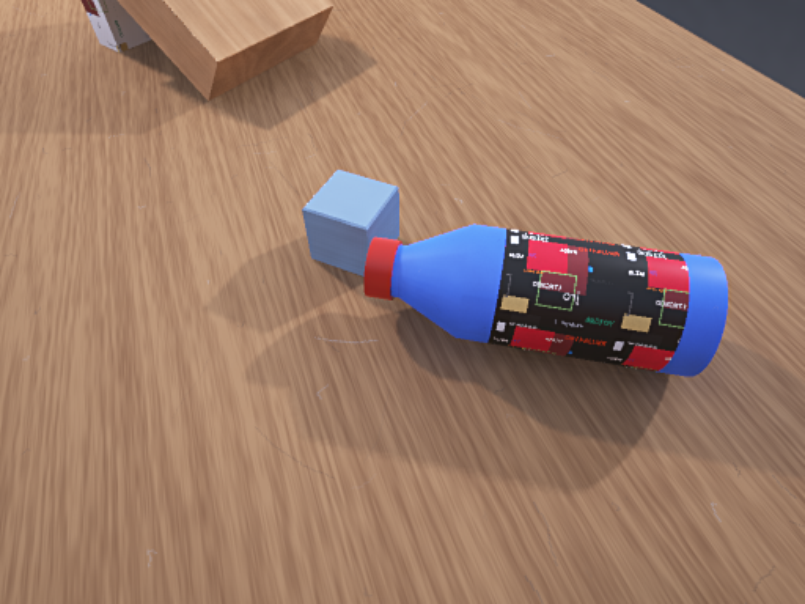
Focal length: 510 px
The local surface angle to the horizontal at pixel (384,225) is 90°.
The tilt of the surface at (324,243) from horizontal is 90°.
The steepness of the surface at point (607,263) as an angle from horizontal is 4°.
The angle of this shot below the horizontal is 50°.
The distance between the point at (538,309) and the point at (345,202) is 0.117 m.
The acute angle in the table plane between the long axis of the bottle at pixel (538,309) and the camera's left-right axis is 12°.
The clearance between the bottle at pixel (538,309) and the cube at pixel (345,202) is 0.006 m.
